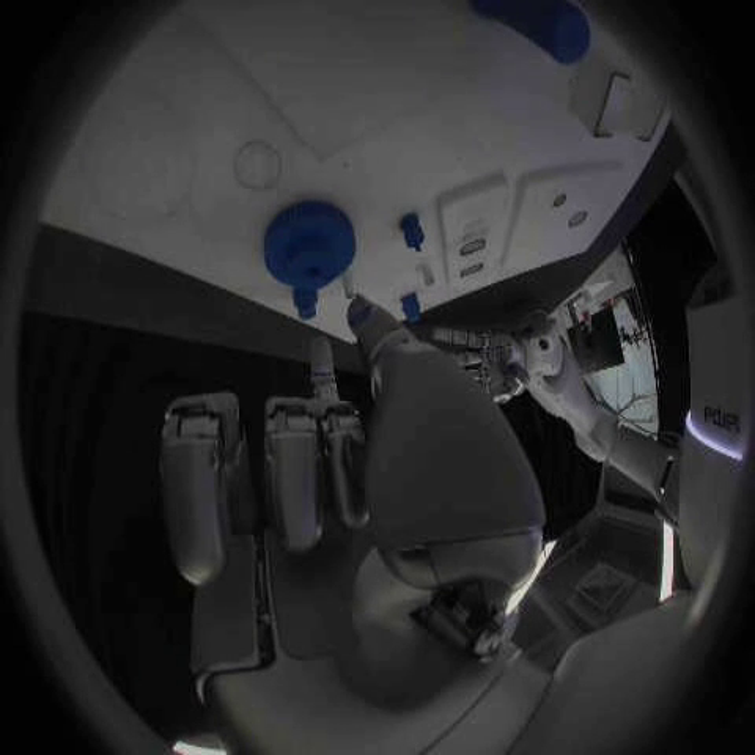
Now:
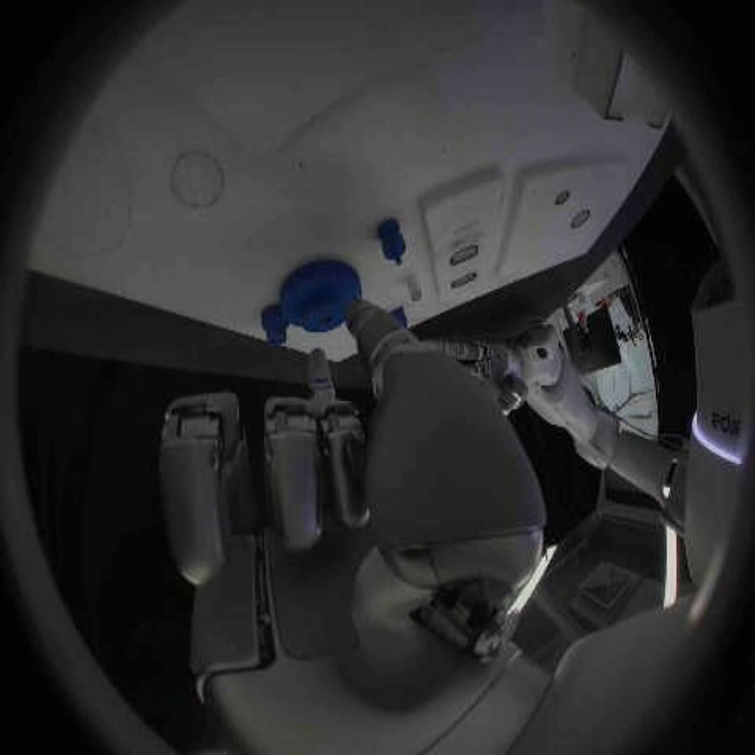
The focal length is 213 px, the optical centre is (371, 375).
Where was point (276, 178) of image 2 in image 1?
[324, 173]
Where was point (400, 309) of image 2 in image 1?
[412, 294]
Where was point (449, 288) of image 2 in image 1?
[458, 276]
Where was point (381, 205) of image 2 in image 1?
[405, 202]
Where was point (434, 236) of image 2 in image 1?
[448, 230]
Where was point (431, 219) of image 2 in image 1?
[446, 215]
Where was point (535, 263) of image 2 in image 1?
[537, 258]
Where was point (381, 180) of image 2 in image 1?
[407, 181]
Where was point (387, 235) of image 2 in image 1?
[409, 227]
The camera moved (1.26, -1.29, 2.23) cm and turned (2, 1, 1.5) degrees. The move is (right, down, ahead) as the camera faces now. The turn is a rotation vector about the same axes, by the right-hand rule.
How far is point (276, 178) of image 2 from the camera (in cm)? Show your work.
In image 1: (324, 173)
Lens distortion: too large to triangulate
Estimated depth ≈ 7.0 cm
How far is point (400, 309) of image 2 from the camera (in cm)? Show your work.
In image 1: (412, 294)
Lens distortion: too large to triangulate
Estimated depth ≈ 21.8 cm
